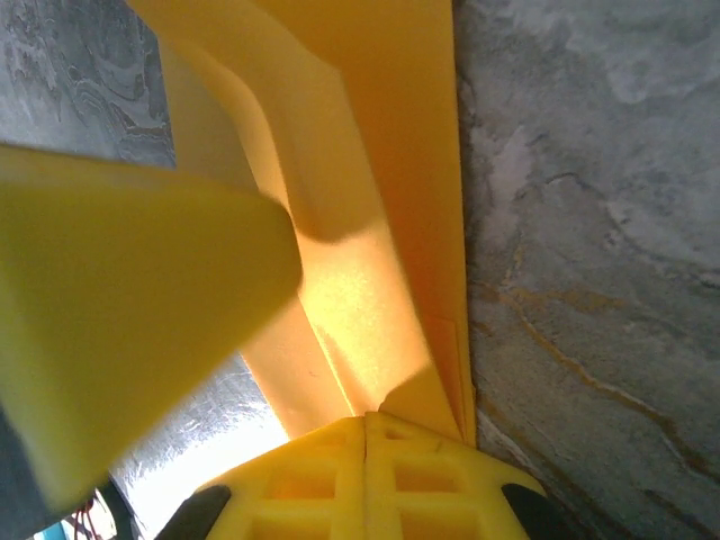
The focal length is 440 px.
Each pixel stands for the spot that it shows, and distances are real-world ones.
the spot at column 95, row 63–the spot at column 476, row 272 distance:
6.6 inches
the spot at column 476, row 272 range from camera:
2.7 inches
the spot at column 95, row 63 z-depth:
6.4 inches
